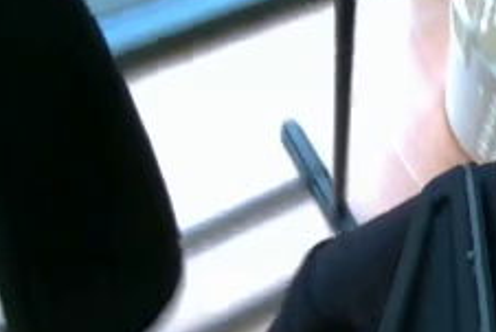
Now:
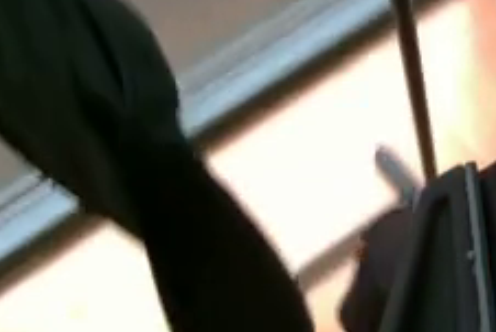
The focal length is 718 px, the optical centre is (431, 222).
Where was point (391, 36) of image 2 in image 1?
[317, 6]
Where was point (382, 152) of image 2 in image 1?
[290, 128]
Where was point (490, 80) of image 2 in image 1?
[417, 71]
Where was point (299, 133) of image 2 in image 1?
[200, 87]
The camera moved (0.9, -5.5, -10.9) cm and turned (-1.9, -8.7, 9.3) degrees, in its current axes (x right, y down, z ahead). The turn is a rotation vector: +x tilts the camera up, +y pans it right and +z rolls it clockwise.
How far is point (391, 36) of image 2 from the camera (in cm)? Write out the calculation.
In image 1: (317, 6)
Lens distortion: small
With the camera's turn undone = (317, 6) rotated by (1.9, 8.7, -9.3) degrees = (391, -4)
Disparity in y = -4 - 36 = -40 px
Pixels from centre = -4 - 222 = -226 px
Depth = (focal length × move down - pixels from centre × move ahead) / disparity = (718 × (-5.5) - (-226) × (-10.9)) / (-40) = (-3949 - 2463.4) / (-40) = -6412.4 / (-40) = 160.3 cm
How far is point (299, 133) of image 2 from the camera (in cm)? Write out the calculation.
In image 1: (200, 87)
Lens distortion: small
With the camera's turn undone = (200, 87) rotated by (1.9, 8.7, -9.3) degrees = (294, 97)
Disparity in y = 97 - 133 = -36 px
Pixels from centre = 97 - 222 = -125 px
Depth = (focal length × move down - pixels from centre × move ahead) / disparity = (718 × (-5.5) - (-125) × (-10.9)) / (-36) = (-3949 - 1362.5) / (-36) = -5311.5 / (-36) = 147.5 cm
